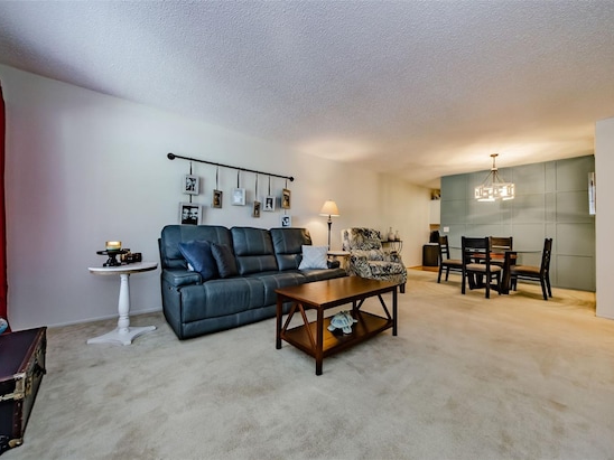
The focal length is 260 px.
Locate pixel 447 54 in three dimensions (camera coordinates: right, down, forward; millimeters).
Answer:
(1126, -1406, 2108)

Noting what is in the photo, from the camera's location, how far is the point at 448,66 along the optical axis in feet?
7.43

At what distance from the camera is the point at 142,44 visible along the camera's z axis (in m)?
2.08

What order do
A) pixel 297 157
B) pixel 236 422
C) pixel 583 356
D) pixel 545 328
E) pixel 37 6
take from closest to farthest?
pixel 236 422, pixel 37 6, pixel 583 356, pixel 545 328, pixel 297 157

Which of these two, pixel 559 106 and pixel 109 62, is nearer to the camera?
pixel 109 62

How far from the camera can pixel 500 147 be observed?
14.1ft

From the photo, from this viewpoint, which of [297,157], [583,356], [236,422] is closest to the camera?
[236,422]

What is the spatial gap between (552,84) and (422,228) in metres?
5.69

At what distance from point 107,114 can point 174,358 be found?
8.94ft

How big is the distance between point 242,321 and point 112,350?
42.1 inches

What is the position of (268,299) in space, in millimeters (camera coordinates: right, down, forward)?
(-419, 757, 2880)

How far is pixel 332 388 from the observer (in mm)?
1654

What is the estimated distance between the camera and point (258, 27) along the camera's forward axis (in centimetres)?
188

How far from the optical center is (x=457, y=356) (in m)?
2.09

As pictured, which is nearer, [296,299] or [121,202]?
[296,299]

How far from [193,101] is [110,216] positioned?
160 centimetres

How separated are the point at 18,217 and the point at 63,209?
326 mm

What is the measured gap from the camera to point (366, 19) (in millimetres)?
1777

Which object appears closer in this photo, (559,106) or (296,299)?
(296,299)

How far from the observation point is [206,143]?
3654mm

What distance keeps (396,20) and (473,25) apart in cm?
54

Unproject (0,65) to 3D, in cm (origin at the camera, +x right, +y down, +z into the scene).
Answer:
(-281, -151, 245)

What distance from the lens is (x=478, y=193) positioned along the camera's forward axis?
15.6 ft
